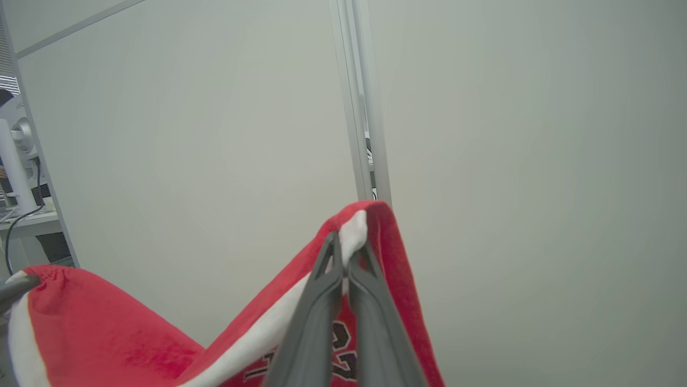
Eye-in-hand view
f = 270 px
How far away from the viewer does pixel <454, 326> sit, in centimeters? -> I'd say 62.5 cm.
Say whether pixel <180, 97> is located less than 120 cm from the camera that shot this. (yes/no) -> yes
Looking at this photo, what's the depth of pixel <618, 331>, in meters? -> Depth: 0.525 m.
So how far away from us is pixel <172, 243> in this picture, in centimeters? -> Estimated at 76.7 cm.
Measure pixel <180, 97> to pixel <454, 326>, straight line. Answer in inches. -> approx 34.5 in
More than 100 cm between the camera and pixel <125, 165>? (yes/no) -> no
